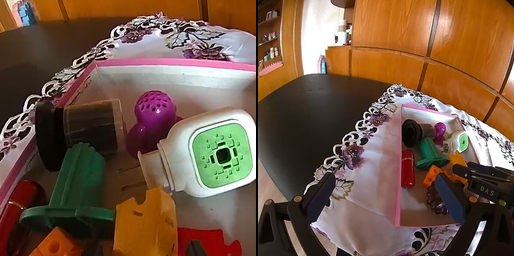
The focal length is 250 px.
the spot at (44, 53) camera depth (centimeters) ... 45
the spot at (7, 199) camera depth (centimeters) ... 18
the black jar at (79, 134) camera depth (centimeters) ... 18
the spot at (193, 51) camera depth (centimeters) ... 32
the orange block at (51, 253) camera depth (centimeters) ... 13
the red tube at (14, 229) camera depth (centimeters) ... 15
distance camera to the purple perforated knob at (154, 122) (centimeters) ... 18
